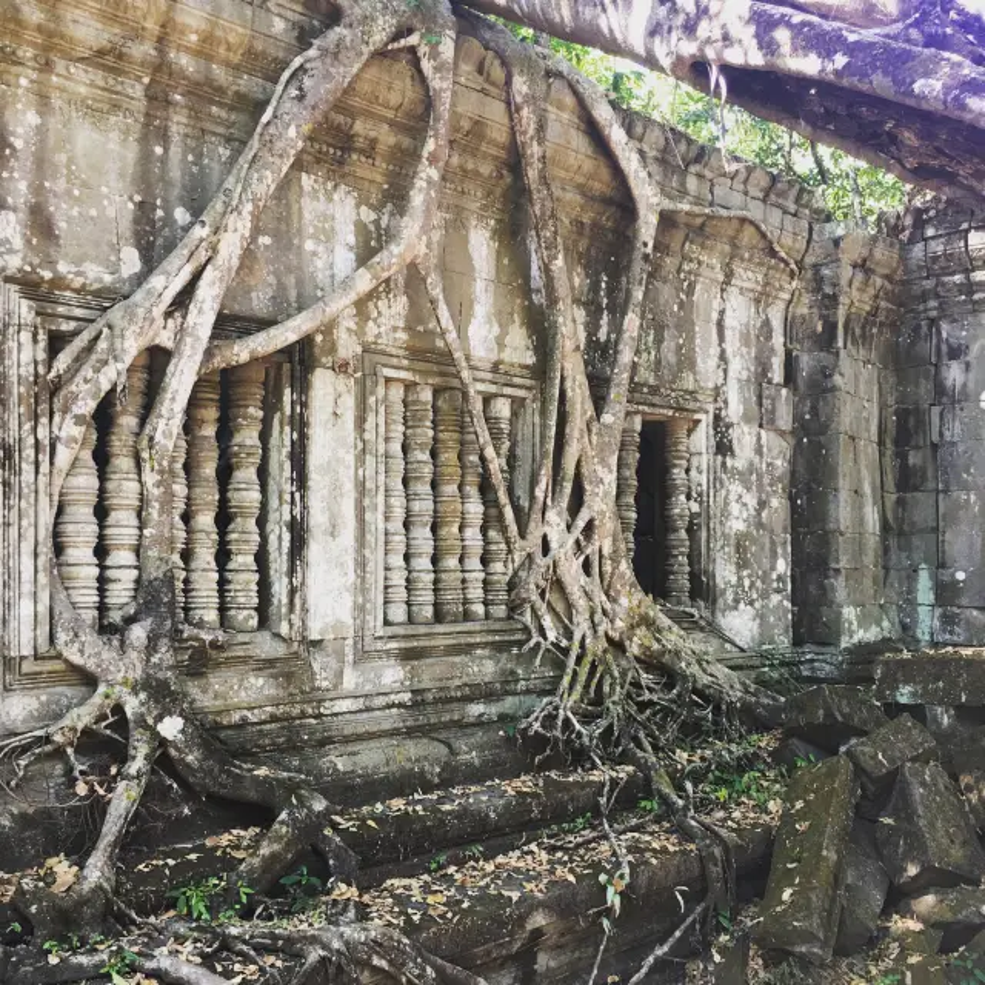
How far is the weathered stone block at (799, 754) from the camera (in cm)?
540.6
